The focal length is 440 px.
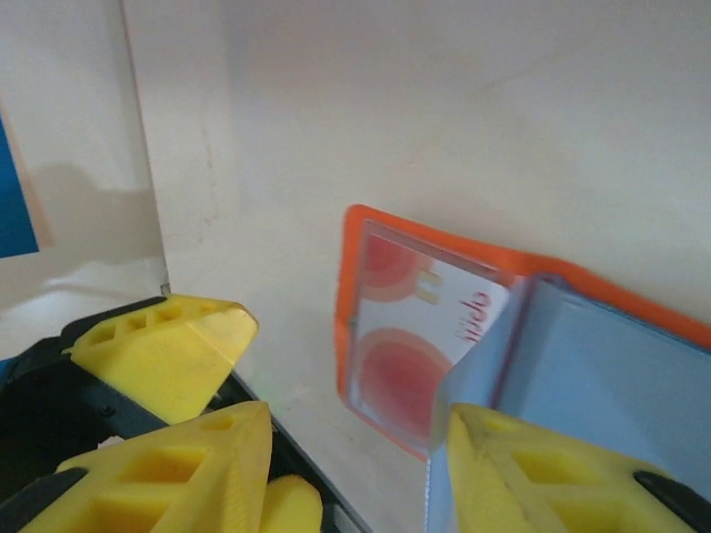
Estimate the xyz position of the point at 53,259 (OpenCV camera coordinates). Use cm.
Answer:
(-35.8, -0.9, 51.7)

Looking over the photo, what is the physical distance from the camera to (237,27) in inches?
10.20

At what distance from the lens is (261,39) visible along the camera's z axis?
24.0cm

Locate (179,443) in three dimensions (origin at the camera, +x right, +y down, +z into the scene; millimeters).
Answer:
(-29, 29, 72)

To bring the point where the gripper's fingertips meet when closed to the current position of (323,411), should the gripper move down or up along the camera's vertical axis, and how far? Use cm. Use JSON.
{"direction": "down", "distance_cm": 6.0}

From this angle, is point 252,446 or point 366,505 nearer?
point 252,446

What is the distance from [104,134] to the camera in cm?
51.2

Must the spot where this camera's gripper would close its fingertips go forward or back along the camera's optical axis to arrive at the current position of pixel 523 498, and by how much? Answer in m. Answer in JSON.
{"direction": "back", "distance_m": 0.036}

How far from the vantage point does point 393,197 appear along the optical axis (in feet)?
0.599

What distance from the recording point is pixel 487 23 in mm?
131

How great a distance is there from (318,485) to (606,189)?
28.2cm

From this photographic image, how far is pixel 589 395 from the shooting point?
0.405 ft

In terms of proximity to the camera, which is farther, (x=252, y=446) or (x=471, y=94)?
(x=471, y=94)

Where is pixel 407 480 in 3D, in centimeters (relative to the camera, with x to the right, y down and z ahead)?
(2.8, 11.0, 22.4)

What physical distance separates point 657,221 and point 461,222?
0.062 meters

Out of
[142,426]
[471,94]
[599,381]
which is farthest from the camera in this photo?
[142,426]

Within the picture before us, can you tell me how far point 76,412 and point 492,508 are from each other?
15.7cm

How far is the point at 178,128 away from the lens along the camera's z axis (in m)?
0.394

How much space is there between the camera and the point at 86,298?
550 millimetres

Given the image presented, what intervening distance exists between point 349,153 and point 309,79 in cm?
4.6

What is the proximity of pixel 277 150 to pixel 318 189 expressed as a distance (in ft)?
0.151

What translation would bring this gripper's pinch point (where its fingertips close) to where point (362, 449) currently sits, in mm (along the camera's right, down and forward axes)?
(4, 73, 159)

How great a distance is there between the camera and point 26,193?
48.2 cm

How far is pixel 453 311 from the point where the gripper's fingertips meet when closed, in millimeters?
65

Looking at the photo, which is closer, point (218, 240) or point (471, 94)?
point (471, 94)

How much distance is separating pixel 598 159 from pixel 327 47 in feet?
0.432

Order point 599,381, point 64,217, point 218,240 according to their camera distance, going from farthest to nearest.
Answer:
point 64,217, point 218,240, point 599,381
